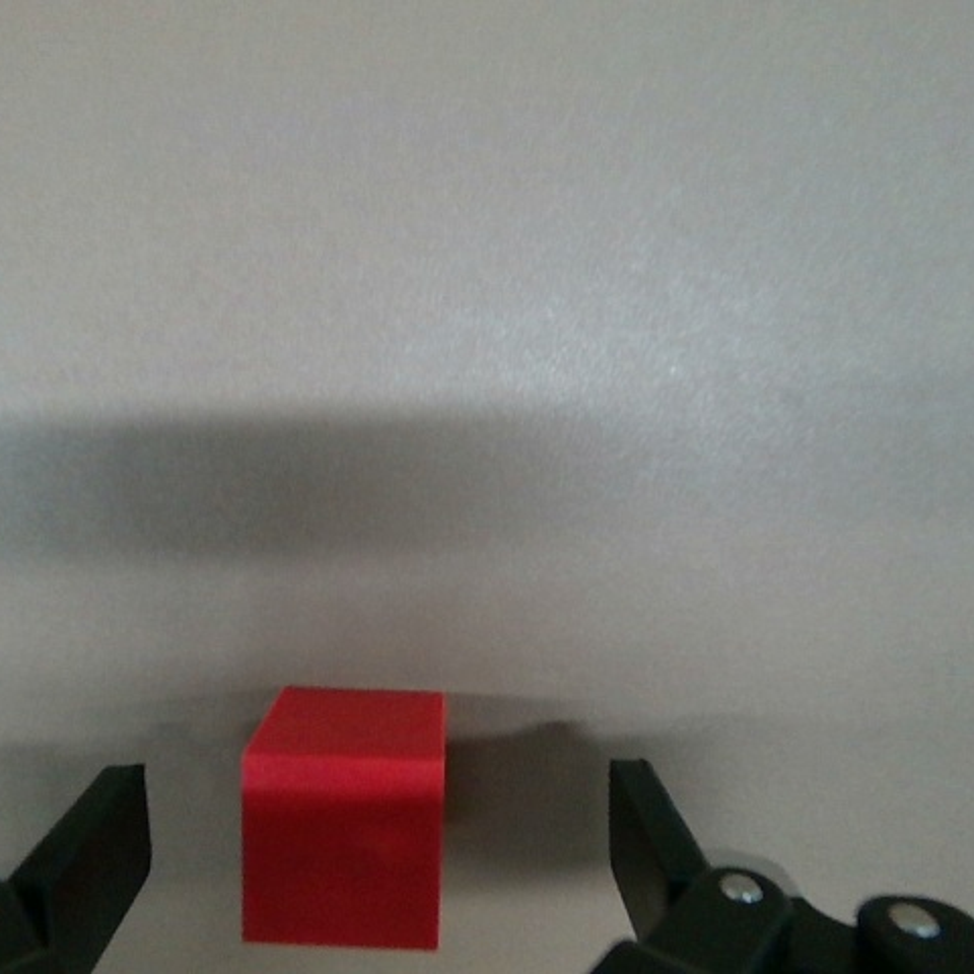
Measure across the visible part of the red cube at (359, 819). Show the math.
True size ~ 3.3 cm
Edges: (242, 815), (443, 822)
Size in the image = sqrt((443 - 242)**2 + (822 - 815)**2) = 201 px
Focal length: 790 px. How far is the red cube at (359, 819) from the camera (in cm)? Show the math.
Distance from the camera = focal length * true size / size in the image = 790 * 3.3 / 201 = 13.0 cm
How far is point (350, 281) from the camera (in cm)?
15.4
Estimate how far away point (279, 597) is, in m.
0.160
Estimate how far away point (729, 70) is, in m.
0.149
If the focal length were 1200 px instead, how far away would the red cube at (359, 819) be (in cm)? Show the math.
Distance from the camera = focal length * true size / size in the image = 1200 * 3.3 / 201 = 19.7 cm
